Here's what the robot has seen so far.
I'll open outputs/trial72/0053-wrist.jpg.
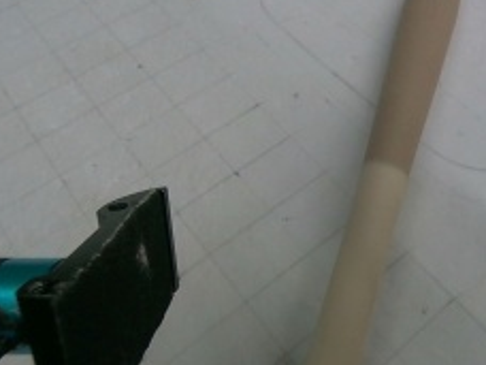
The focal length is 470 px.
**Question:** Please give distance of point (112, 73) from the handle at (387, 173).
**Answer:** 11.9 centimeters

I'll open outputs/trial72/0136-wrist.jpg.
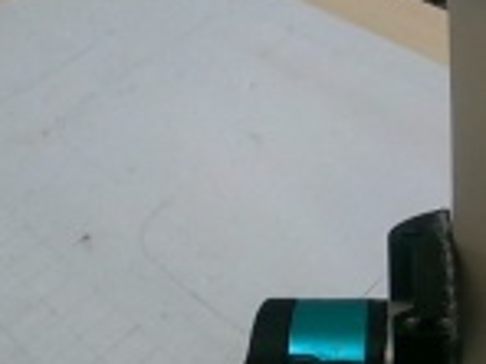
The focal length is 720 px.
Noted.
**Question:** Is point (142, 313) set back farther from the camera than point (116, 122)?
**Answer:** No

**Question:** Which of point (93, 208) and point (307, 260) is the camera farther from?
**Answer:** Point (93, 208)

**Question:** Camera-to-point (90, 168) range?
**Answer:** 50.1 centimeters

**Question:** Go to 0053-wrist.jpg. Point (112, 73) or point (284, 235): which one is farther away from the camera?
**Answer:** Point (112, 73)

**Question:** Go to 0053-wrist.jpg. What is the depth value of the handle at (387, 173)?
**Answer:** 13.6 centimeters

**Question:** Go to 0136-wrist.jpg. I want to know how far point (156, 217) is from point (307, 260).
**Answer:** 10.3 centimeters

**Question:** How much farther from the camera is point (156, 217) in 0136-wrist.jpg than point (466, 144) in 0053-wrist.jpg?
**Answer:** 29.7 centimeters

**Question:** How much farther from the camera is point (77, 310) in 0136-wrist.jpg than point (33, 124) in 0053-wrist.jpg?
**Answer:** 23.0 centimeters

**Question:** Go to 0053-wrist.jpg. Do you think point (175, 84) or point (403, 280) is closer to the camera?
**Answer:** Point (403, 280)

